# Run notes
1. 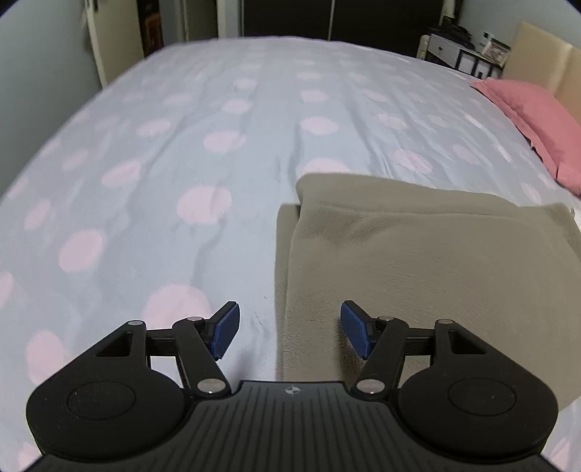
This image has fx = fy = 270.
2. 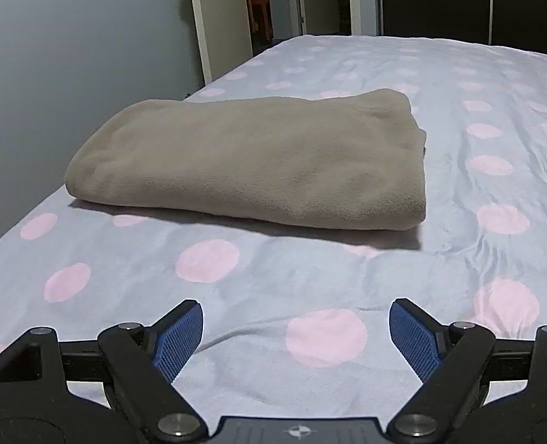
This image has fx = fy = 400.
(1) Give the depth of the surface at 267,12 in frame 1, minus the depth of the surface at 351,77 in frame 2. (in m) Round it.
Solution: 0.5 m
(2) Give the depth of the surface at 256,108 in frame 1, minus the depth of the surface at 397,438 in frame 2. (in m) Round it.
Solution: 0.4 m
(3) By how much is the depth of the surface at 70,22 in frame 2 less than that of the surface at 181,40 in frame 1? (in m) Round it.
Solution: 1.0 m
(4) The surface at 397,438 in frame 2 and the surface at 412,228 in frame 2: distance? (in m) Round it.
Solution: 0.4 m
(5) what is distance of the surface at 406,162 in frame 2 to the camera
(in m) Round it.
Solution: 0.5 m
